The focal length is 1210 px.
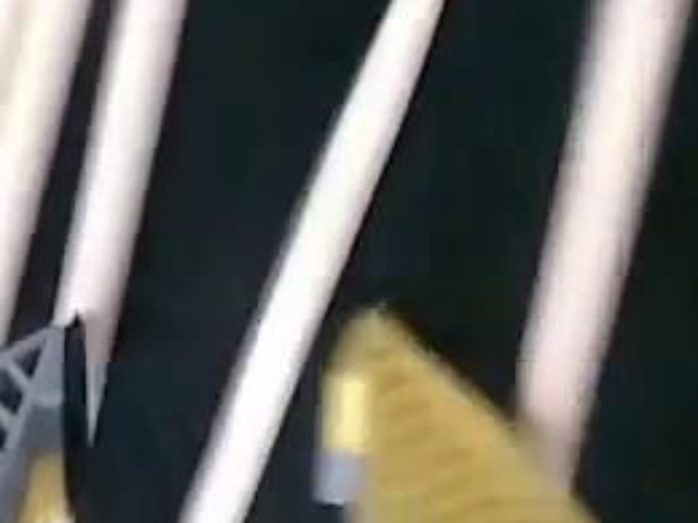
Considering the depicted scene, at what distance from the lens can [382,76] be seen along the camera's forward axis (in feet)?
0.41

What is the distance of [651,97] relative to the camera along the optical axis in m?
0.13

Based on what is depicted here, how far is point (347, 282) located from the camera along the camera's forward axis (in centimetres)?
13.3

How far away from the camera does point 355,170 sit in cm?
12.8

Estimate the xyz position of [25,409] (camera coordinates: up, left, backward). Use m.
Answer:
(-0.014, 0.030, -0.112)

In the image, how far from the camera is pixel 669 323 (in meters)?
0.14

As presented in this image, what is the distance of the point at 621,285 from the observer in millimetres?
134

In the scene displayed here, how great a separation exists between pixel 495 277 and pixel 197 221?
0.106ft

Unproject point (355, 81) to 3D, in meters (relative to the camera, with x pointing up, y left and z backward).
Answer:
(0.018, -0.001, -0.124)

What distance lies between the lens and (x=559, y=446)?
142mm

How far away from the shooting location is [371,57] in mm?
123

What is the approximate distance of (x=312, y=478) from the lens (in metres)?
0.14

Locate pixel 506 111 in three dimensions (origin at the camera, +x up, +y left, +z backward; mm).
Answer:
(15, -16, -126)

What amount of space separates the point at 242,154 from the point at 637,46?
1.58 inches

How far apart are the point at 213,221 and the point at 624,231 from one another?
0.04 m
